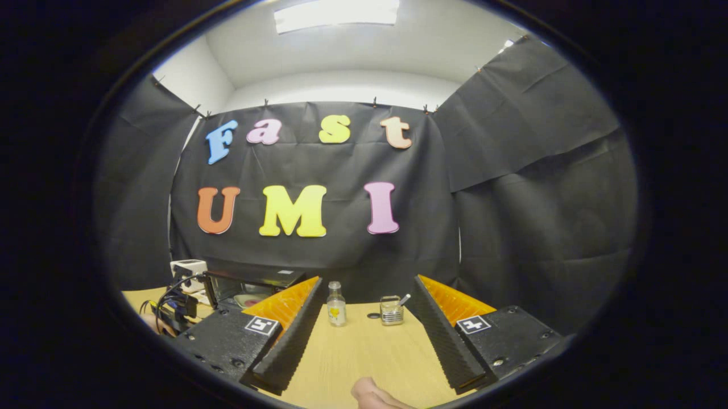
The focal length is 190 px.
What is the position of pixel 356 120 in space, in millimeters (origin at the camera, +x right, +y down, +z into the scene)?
(-57, -645, 1057)

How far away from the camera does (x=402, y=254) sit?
2.993 ft

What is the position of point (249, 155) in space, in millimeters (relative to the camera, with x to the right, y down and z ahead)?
(-676, -353, 869)

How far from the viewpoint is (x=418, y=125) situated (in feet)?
3.597

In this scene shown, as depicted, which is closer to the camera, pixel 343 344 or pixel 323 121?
pixel 343 344

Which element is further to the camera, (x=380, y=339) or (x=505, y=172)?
(x=505, y=172)

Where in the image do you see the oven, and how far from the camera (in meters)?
(251,282), 0.437 meters

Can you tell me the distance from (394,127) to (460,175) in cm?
53.9

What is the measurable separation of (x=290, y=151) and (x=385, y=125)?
62.0cm

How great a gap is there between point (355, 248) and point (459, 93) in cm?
124.2

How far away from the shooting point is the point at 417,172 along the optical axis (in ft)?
3.327

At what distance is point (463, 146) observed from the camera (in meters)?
0.870

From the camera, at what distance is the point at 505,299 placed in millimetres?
505

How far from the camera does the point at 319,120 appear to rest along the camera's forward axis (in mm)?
1012

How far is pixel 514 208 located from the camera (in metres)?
0.561

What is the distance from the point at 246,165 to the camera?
0.857 meters

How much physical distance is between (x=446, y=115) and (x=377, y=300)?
136.1cm

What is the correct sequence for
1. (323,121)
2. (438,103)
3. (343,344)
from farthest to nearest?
(438,103) → (323,121) → (343,344)
